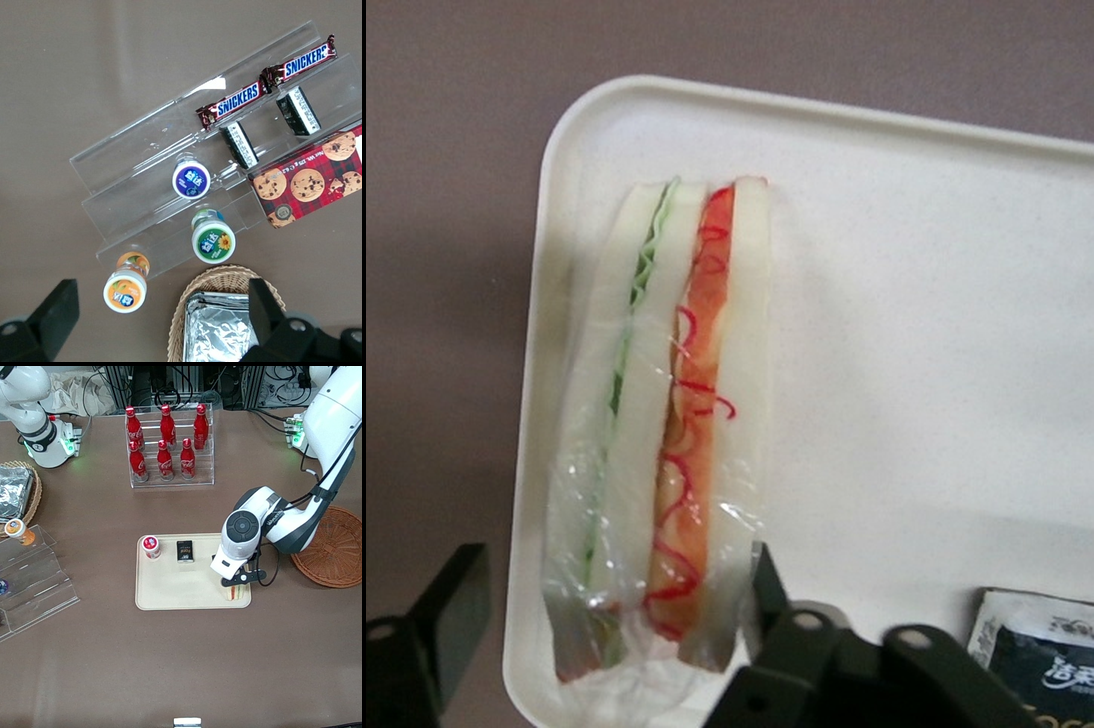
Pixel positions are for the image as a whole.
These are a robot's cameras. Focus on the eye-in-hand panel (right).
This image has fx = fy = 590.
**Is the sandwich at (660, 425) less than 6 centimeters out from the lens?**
no

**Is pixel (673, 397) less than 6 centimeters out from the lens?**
no

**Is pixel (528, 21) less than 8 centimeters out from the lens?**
no

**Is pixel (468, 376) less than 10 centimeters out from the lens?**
no

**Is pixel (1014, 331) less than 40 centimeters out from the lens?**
yes

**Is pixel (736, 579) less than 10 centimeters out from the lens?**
no

